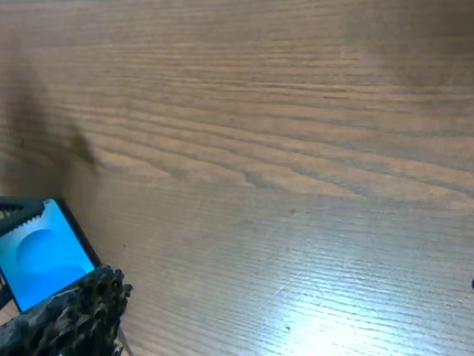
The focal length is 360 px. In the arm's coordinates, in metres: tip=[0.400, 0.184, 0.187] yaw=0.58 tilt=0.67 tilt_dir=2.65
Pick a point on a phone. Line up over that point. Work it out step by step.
Phone: pixel (44, 255)
Spot straight below the gripper: (375, 238)
Error right in the picture ≈ -0.331 m
Error up in the picture ≈ -0.028 m
Picture right, in the arm's axes = (cos(yaw), sin(yaw)) = (cos(0.58), sin(0.58)) = (0.836, 0.548)
Picture up, in the arm's axes = (-sin(yaw), cos(yaw)) = (-0.548, 0.836)
Move = error right * picture right + error up * picture up = -0.331 * (0.836, 0.548) + (-0.028) * (-0.548, 0.836) = (-0.261, -0.205) m
Target = tip + move = (0.400, 0.184) + (-0.261, -0.205) = (0.139, -0.021) m
Distance to move = sqrt((-0.261)^2 + (-0.205)^2) = 0.332 m
Already lined up (within 0.02 m)? 0.332 >= 0.02, so no
